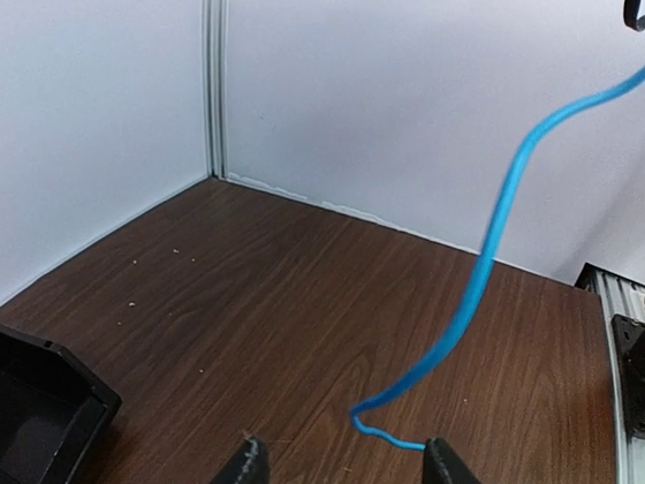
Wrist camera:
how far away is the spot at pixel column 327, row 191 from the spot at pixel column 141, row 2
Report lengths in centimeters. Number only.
45.0
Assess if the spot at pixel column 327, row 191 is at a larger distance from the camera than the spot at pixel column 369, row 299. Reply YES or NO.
YES
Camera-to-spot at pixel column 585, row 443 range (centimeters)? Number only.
27.2
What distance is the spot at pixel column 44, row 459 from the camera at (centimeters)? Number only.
23.7
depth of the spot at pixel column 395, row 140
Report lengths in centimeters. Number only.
57.6
